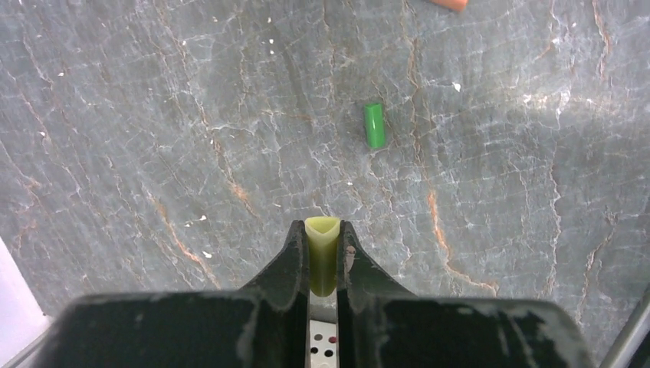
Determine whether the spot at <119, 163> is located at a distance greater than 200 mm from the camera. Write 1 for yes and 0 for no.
1

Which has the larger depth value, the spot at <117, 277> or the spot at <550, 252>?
The spot at <117, 277>

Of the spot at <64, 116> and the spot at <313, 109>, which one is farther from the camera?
The spot at <64, 116>

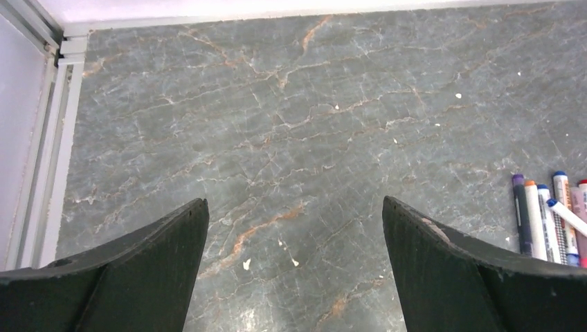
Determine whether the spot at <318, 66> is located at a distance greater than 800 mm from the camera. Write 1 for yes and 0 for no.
0

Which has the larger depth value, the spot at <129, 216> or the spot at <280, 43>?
The spot at <280, 43>

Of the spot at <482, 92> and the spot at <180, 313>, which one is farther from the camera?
The spot at <482, 92>

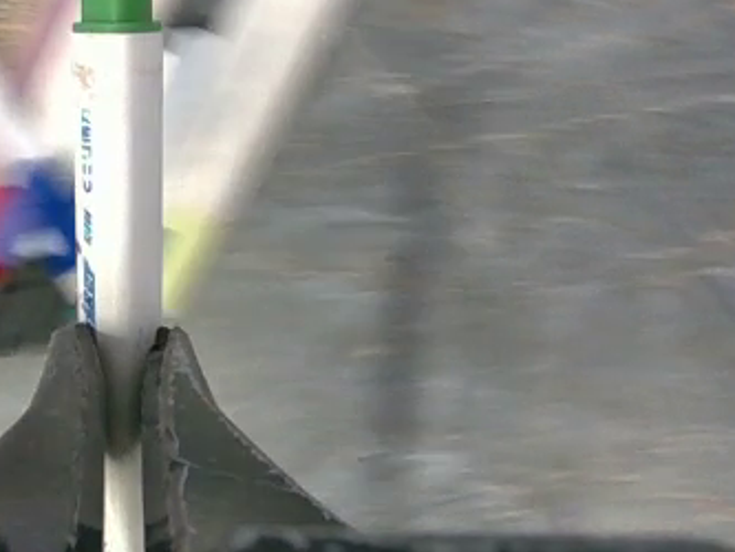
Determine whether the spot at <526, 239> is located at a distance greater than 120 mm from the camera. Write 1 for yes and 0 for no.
1

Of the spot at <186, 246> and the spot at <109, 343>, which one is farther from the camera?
The spot at <186, 246>

